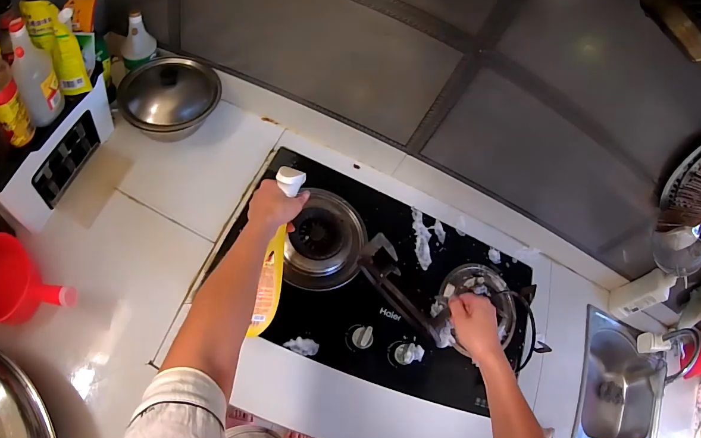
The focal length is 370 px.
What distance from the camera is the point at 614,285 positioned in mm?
950

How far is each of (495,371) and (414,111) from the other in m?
0.501

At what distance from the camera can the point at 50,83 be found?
423 mm

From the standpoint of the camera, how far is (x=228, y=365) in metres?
0.296

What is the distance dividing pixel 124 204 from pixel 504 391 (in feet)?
2.412

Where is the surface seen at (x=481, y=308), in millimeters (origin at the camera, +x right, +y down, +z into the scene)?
(177, 121, 458)

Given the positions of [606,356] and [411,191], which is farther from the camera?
[606,356]

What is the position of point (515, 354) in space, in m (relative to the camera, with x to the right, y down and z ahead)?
(0.381, 0.313, 0.736)

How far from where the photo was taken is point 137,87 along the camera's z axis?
0.645 metres

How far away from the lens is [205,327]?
293 mm

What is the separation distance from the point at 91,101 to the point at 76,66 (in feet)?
0.327

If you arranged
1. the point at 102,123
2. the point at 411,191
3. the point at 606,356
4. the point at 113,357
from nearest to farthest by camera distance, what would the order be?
the point at 113,357
the point at 102,123
the point at 411,191
the point at 606,356

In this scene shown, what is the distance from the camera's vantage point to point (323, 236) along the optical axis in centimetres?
70.8

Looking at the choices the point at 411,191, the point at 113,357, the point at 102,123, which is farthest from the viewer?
the point at 411,191

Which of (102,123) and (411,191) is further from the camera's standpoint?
(411,191)

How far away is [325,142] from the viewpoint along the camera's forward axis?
0.858m

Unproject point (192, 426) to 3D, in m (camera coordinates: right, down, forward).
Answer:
(-0.108, 0.151, 0.211)

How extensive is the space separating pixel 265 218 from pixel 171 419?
274 millimetres

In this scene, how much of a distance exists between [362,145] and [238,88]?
1.101ft

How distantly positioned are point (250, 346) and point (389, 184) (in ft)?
1.534

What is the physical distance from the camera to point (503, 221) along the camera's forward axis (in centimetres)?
91.2

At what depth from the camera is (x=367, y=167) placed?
2.785 ft
